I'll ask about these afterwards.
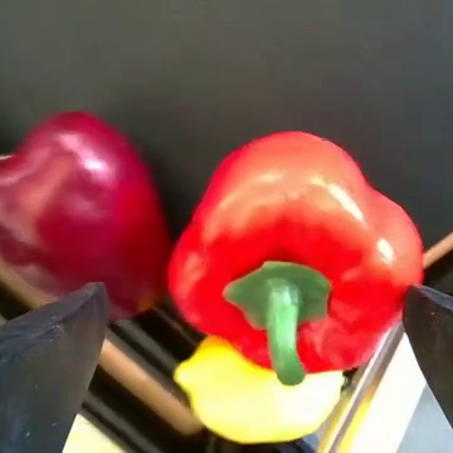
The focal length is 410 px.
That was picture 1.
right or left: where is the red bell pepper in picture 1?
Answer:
right
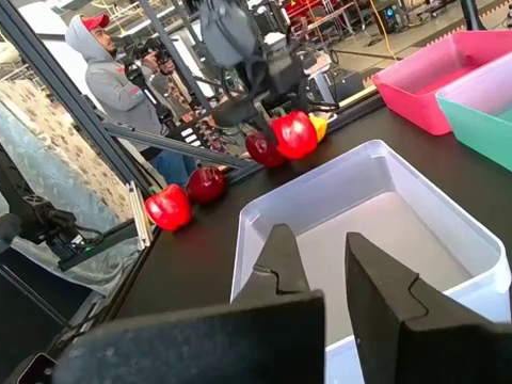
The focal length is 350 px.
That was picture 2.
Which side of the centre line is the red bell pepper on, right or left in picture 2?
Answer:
left
